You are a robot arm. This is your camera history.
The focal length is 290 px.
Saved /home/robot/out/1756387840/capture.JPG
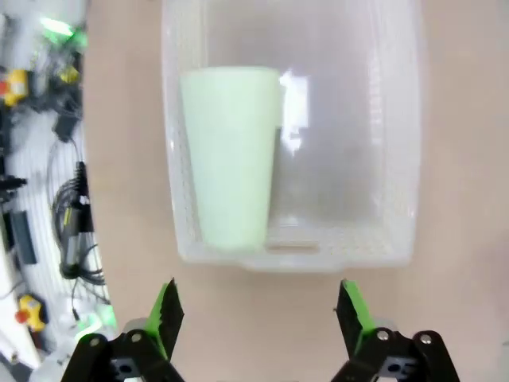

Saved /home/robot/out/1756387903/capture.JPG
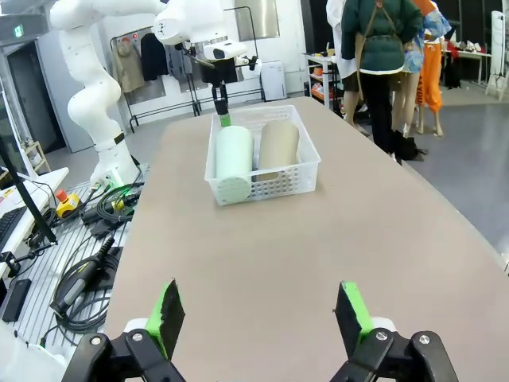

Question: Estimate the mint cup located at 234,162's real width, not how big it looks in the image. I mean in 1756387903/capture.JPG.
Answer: 7.0 cm

